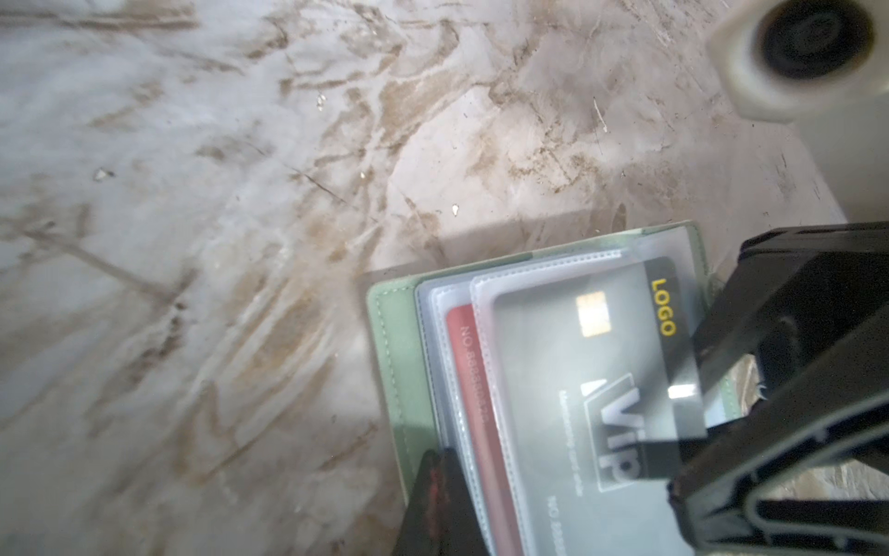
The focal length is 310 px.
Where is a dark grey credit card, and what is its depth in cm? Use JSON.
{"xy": [594, 348], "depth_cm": 8.7}
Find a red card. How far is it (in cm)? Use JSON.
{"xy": [461, 321], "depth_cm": 8.8}
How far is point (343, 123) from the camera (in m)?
0.111
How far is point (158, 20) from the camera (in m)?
0.095
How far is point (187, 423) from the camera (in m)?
0.079
